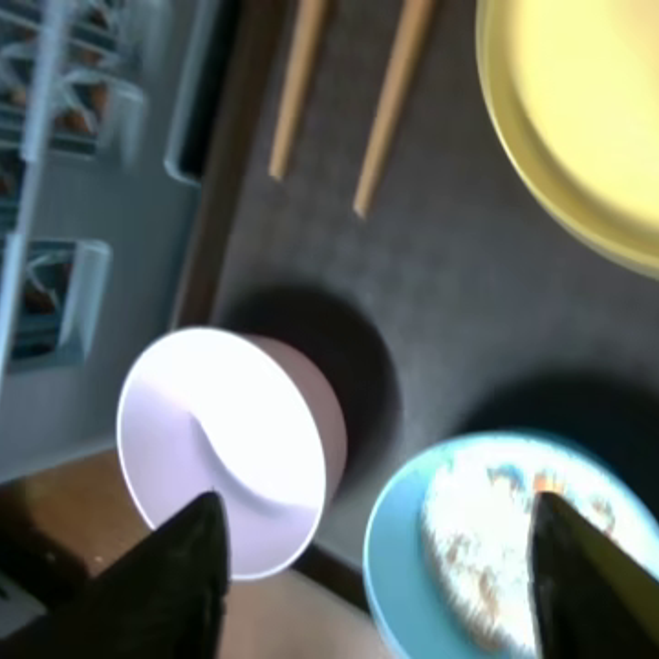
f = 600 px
What side-to-side motion aligns the claw with the blue bowl at (423, 632)?
=> 2.2 cm to the right
Find the gripper-frame vertical offset from the pointing axis to the blue bowl at (423, 632).
=> 15.8 cm down
How much distance separates the camera from the blue bowl at (423, 632)?
=> 25.9 cm
